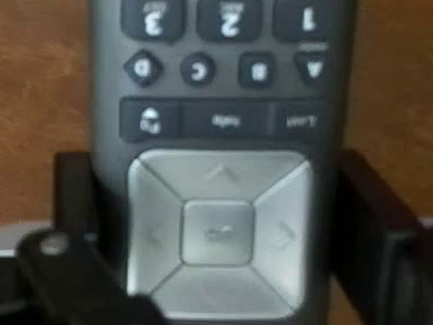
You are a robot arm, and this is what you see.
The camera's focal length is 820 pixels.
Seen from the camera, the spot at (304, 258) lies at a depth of 162mm.
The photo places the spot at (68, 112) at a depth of 294mm.
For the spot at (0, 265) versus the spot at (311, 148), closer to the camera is the spot at (0, 265).
